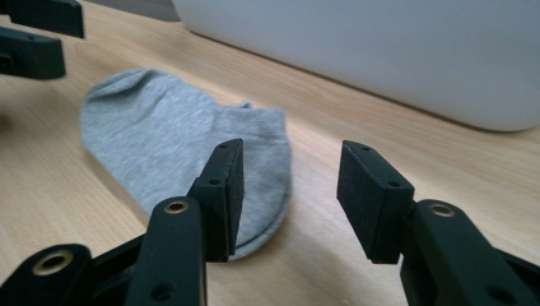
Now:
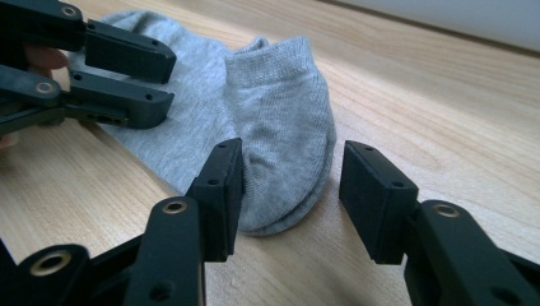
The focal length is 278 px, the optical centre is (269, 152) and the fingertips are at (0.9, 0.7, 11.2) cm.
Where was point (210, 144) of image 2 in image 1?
[189, 179]
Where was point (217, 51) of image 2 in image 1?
[206, 103]
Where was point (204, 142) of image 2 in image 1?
[183, 176]
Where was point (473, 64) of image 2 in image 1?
[408, 128]
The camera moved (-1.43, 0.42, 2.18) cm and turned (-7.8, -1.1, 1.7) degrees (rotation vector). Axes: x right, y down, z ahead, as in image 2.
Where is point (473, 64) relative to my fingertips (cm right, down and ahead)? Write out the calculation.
Match in image 1: (408, 128)
Lens distortion: small
With the camera's turn undone = (408, 128) rotated by (7.8, 1.1, -1.7) degrees = (417, 84)
Parallax in x = 417 - 473 = -56 px
Pixels from centre = 417 - 269 = 148 px
Depth = (focal length × move right - pixels from centre × move ahead) / parallax = (278 × (-1.43) - 148 × 2.18) / (-56) = (-397.54 - 322.64) / (-56) = -720.18 / (-56) = 12.9 cm
Right of the camera ≈ 9.6 cm
Down from the camera ≈ -4.2 cm
From the fingertips = (right, down, depth) - fingertips = (9.6, -4.2, 12.9) - (0.9, 0.7, 11.2) = (8.7, -4.9, 1.7) cm
Between the fingers? no
